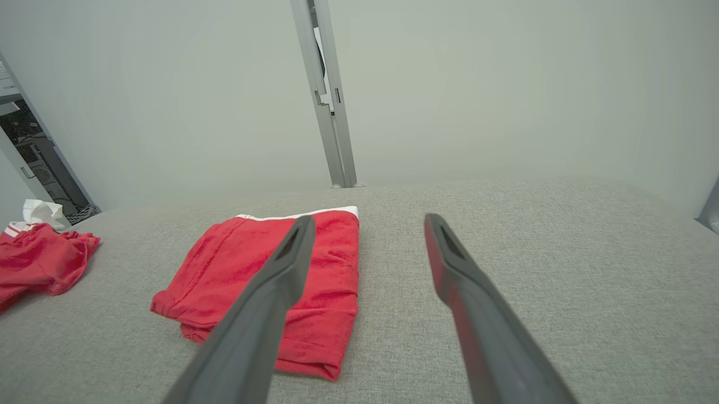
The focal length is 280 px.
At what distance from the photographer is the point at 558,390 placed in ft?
0.166

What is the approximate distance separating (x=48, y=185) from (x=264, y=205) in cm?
175.6

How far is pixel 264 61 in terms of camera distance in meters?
0.678

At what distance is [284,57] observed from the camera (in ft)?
2.187

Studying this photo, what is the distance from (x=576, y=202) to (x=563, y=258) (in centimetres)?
13.1

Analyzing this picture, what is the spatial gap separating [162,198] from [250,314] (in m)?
1.101

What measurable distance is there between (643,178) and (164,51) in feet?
4.179

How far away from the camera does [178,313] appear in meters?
0.222

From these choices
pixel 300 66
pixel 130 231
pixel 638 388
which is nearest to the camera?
pixel 638 388

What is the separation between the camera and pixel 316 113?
72.3 centimetres

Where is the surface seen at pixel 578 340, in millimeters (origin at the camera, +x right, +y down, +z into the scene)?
(163, 104, 198)

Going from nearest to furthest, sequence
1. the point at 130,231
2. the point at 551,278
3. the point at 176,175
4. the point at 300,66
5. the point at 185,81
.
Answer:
the point at 551,278 → the point at 130,231 → the point at 300,66 → the point at 185,81 → the point at 176,175

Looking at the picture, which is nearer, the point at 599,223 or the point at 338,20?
the point at 599,223

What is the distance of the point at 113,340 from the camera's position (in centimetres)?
25.8

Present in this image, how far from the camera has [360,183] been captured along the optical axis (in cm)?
80.2

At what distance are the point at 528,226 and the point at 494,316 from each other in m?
0.301

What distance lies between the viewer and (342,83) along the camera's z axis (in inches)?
26.51

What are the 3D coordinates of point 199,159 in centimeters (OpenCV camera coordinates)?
(-49.1, -12.9, 84.9)

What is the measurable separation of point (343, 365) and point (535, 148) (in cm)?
69.9

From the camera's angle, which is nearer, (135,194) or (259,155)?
(259,155)

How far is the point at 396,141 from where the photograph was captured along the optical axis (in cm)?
72.4

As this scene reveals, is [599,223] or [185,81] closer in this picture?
[599,223]

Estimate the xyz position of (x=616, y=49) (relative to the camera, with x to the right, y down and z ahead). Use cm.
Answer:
(54.4, -32.0, 55.3)
